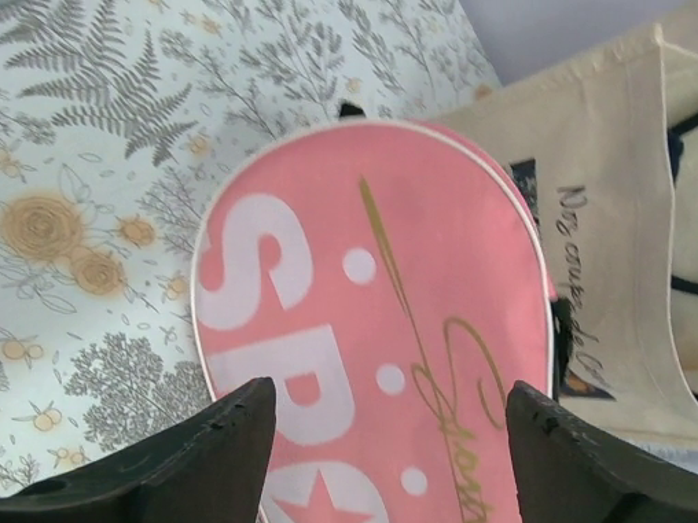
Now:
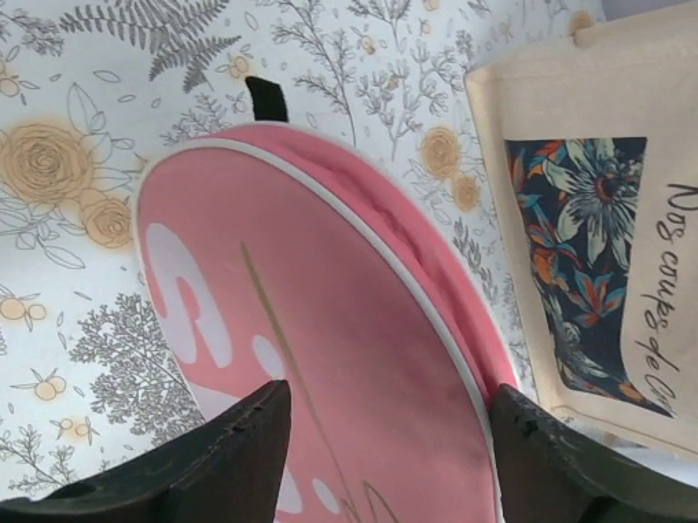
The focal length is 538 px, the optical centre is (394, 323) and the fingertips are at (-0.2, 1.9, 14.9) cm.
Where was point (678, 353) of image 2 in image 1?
[594, 325]
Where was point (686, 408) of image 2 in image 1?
[614, 374]
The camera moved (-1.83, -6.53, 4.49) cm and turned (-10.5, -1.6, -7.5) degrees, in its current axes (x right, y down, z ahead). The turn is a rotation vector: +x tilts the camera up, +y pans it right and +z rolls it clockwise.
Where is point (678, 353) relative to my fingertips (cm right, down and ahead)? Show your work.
Same point in image 1: (594, 325)
Lens distortion: small
Corrected for the turn = (594, 325) rotated by (10.5, 1.6, 7.5) degrees = (618, 253)
Parallax in y = 253 - 353 = -100 px
Pixels from centre = 253 - 323 = -70 px
Depth = (focal length · move down - pixels from centre · move ahead) / parallax = (538 · (-6.53) - (-70) · 4.49) / (-100) = (-3513.14 - (-314.3)) / (-100) = -3198.84 / (-100) = 32.0 cm
Right of the camera = (x - centre x) · depth / focal length = (678 - 394) · 32.0 / 538 = 16.9 cm
Down from the camera = (y - centre y) · depth / focal length = (353 - 323) · 32.0 / 538 = 1.8 cm
From the fingertips = (right, down, depth) - fingertips = (16.9, 1.8, 32.0) - (-0.2, 1.9, 14.9) = (17.1, -0.1, 17.1) cm
Would the fingertips close on that exact spot? no
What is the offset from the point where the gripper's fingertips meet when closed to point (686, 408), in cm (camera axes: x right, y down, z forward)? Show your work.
Same point in image 1: (614, 374)
Lens distortion: small
Corrected for the turn = (614, 374) rotated by (10.5, 1.6, 7.5) degrees = (628, 305)
Parallax in y = 305 - 408 = -103 px
Pixels from centre = 305 - 323 = -18 px
Depth = (focal length · move down - pixels from centre · move ahead) / parallax = (538 · (-6.53) - (-18) · 4.49) / (-103) = (-3513.14 - (-80.82)) / (-103) = -3432.32 / (-103) = 33.3 cm
Right of the camera ≈ 18.3 cm
Down from the camera ≈ 5.3 cm
From the fingertips = (right, down, depth) - fingertips = (18.3, 5.3, 33.3) - (-0.2, 1.9, 14.9) = (18.5, 3.4, 18.4) cm
Would the fingertips close on that exact spot? no
